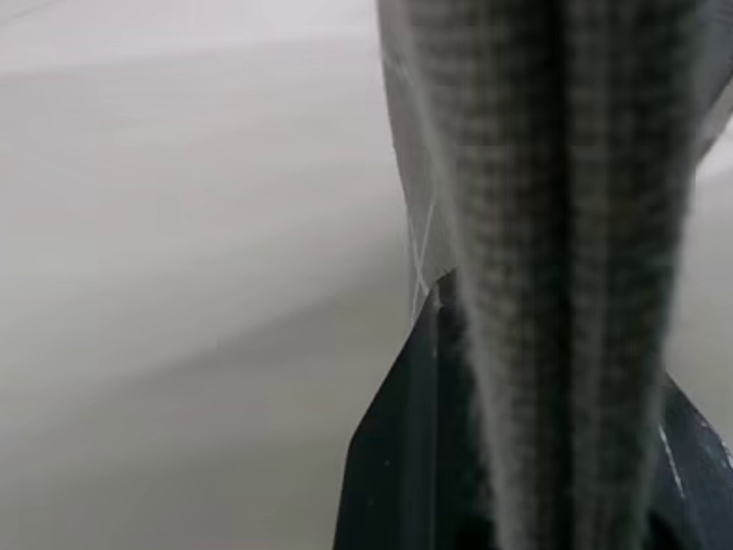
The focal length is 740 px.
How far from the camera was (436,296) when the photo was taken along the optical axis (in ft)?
0.275

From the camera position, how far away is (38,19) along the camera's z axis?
389 millimetres

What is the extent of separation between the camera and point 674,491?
0.205ft

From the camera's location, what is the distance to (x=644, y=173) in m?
0.054

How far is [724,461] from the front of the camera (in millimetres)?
67

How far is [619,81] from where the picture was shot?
52mm
